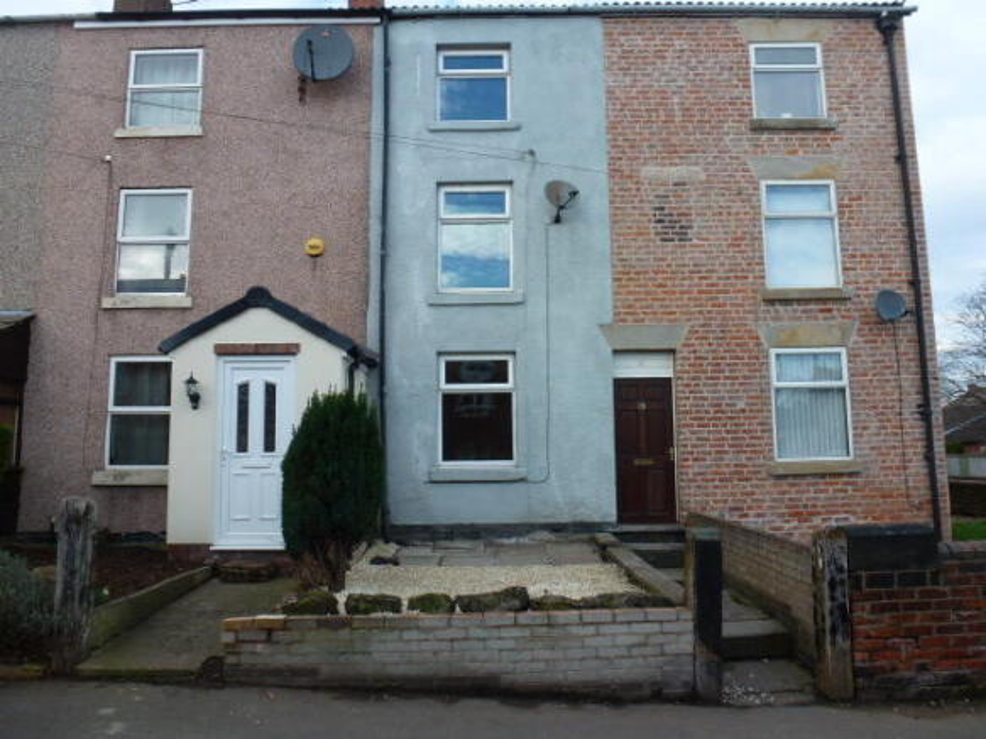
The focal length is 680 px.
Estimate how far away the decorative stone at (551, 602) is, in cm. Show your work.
Opposite edges: (530, 603), (577, 603)
Real span ≈ 33.9 cm
Span in pixels = 577 - 530 = 47 px
Depth = focal length · real span / span in pixels = 680 · 33.9 / 47 = 490.5 cm
